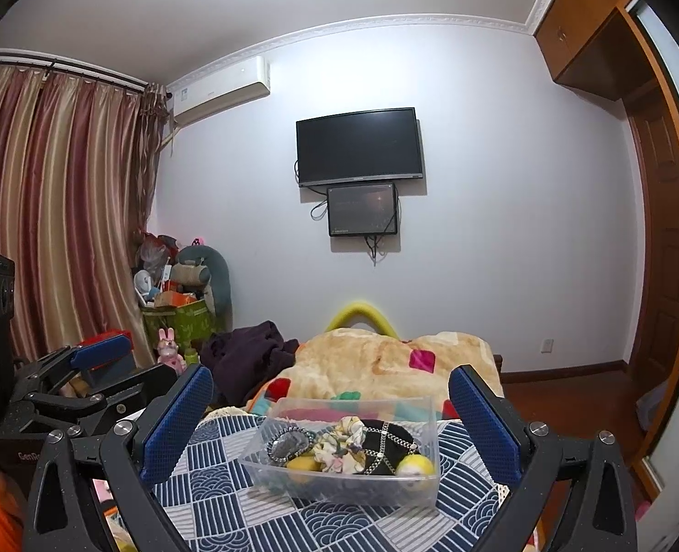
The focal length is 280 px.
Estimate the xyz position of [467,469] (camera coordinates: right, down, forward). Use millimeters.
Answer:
(175, 254, 285)

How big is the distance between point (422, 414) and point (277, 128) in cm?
182.4

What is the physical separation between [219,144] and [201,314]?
121.8 centimetres

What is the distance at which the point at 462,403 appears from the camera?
4.02 inches

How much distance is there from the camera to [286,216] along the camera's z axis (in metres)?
1.737

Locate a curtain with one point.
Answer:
(53, 206)

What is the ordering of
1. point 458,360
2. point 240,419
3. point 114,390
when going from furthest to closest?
point 458,360, point 240,419, point 114,390

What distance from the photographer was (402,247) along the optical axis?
5.273 ft

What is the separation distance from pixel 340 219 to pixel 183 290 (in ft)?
3.848

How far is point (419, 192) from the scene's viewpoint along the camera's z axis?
1.536 metres

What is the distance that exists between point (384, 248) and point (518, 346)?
42.42 inches

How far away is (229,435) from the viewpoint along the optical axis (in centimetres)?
43.9

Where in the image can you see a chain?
(381, 454)

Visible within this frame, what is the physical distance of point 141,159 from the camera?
1.688 meters

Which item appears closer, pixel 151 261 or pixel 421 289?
pixel 421 289

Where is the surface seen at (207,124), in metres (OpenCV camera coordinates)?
(-0.992, -1.181, 1.780)

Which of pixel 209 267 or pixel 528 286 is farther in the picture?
pixel 209 267

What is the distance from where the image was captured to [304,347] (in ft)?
3.343

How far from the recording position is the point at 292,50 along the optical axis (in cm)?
155.2
